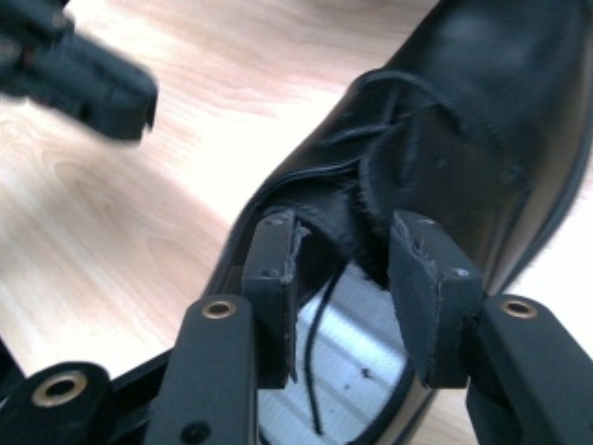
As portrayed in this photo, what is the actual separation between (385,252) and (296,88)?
0.661 feet

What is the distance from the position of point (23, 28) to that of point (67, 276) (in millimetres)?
195

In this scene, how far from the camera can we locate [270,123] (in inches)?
10.92

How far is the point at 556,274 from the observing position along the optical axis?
17.7cm

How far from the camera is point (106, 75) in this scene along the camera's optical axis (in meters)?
0.155

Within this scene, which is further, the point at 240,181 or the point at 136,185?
the point at 136,185

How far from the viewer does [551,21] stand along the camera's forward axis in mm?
164

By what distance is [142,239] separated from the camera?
0.949 ft

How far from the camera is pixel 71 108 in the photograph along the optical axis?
15.5 centimetres

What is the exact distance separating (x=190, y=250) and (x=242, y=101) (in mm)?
114

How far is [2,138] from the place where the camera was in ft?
1.370

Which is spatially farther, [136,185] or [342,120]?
[136,185]

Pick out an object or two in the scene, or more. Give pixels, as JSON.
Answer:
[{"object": "loose lace", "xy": [311, 356]}]

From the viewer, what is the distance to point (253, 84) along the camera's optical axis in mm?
298

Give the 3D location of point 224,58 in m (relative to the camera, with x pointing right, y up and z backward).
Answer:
(-0.057, 0.130, -0.322)

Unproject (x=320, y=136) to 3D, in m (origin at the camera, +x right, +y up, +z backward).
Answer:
(0.008, 0.027, -0.129)

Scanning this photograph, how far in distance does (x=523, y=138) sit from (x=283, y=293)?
0.121 metres

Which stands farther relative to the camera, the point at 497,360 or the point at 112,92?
the point at 112,92
